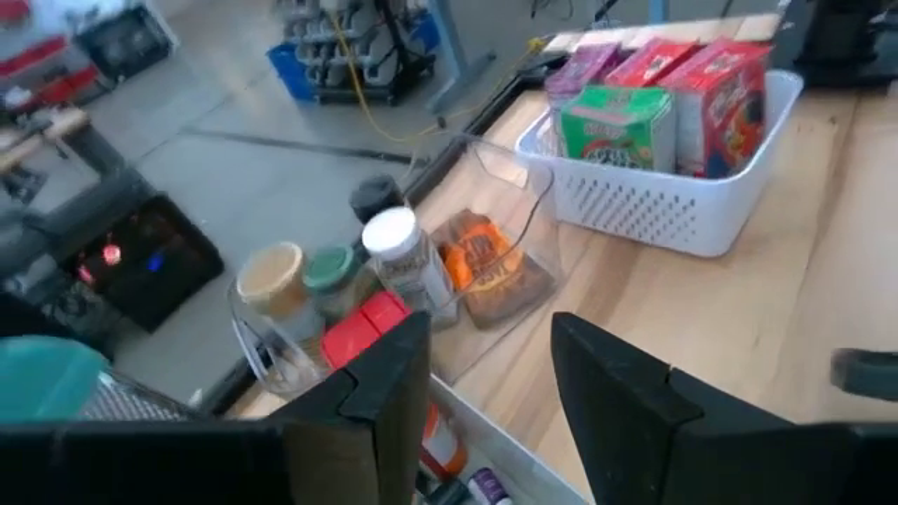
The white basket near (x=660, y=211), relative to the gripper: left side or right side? Confirmed: right.
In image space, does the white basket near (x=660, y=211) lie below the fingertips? No.
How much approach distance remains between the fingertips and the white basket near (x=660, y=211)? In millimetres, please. Approx. 247 millimetres.
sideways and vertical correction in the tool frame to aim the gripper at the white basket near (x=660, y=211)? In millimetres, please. The gripper should go 150 millimetres right and 31 millimetres down.
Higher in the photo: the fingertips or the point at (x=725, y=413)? The fingertips are higher in the photo.
